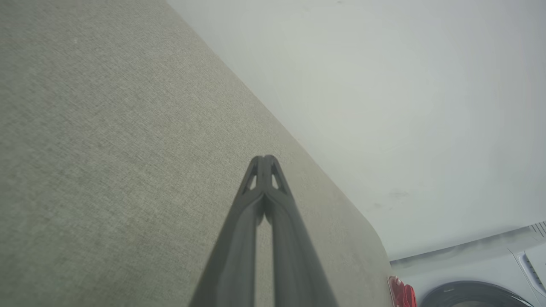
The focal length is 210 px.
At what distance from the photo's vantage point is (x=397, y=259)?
43.08 inches

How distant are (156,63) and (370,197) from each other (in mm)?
869

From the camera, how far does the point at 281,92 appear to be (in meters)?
0.635

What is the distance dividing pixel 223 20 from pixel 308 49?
0.766 feet

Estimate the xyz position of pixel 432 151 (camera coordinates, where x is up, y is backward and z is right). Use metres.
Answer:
(-0.016, -0.707, 0.550)

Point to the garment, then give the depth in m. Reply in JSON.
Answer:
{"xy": [403, 294], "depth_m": 0.483}

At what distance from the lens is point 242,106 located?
37.4 cm

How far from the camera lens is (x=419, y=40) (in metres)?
0.521

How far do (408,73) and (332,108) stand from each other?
0.728 ft

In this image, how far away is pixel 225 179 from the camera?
0.247 m

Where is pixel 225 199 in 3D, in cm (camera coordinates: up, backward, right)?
(-5.9, -23.4, -5.2)

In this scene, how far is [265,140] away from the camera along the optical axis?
36.8 centimetres

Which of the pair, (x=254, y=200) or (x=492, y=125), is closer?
(x=254, y=200)

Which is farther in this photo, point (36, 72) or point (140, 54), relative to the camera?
point (140, 54)

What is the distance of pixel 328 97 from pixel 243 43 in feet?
0.938

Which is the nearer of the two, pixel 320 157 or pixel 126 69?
pixel 126 69

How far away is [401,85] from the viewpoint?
0.590m

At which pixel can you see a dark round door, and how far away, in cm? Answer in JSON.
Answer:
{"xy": [473, 294], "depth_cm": 85.8}

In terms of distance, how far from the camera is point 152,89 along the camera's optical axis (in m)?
0.230
